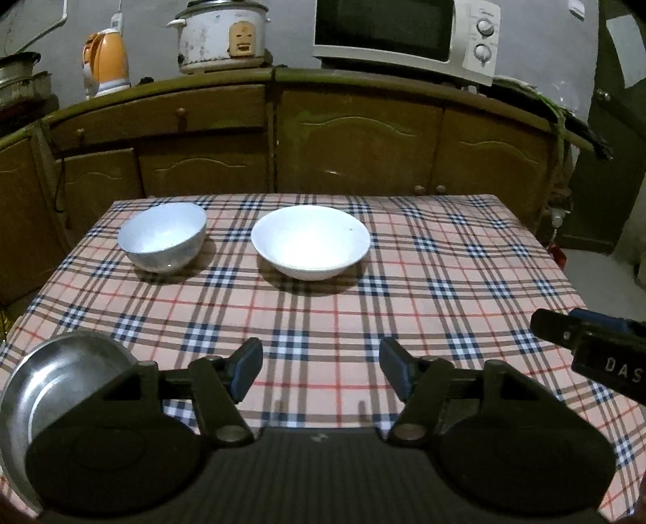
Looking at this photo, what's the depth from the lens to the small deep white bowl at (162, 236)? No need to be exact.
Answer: 0.40 meters
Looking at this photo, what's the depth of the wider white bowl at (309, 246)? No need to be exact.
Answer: 0.43 meters
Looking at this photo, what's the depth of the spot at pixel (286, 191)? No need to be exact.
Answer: 0.72 meters
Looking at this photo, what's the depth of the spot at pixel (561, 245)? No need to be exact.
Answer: 1.39 meters
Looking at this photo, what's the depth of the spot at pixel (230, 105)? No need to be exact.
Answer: 0.57 meters
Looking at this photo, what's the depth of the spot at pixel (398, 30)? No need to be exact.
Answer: 0.52 meters
